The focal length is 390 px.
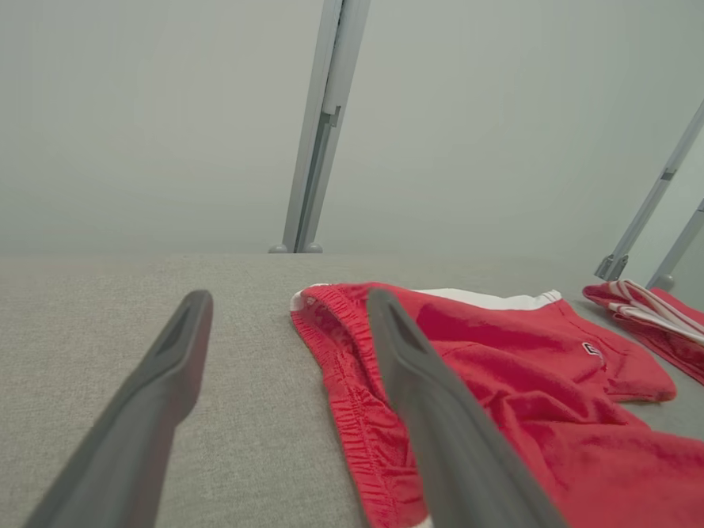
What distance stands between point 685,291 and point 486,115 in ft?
2.72

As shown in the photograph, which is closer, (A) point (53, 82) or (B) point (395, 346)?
(B) point (395, 346)

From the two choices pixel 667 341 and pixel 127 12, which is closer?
pixel 667 341

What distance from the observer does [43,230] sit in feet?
1.75

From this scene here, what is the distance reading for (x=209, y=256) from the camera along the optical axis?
0.39m

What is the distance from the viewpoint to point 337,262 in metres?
0.45

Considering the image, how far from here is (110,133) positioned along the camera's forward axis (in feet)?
1.71

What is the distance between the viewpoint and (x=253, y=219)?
0.70 metres

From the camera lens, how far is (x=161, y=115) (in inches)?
21.48

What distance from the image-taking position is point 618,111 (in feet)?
3.16

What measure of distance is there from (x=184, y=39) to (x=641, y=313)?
64.7cm

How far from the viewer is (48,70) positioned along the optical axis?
1.490ft

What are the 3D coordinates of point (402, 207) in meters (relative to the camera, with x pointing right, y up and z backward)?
(0.103, 0.116, -0.841)

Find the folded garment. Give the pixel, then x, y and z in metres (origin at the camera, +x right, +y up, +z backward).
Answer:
(692, 343), at (0.320, -0.075, -0.400)

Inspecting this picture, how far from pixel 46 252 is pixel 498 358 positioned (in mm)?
643

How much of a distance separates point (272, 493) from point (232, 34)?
1.922 feet

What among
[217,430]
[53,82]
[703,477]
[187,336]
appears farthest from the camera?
[53,82]

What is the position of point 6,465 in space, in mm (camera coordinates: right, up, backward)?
(-156, -92, -151)
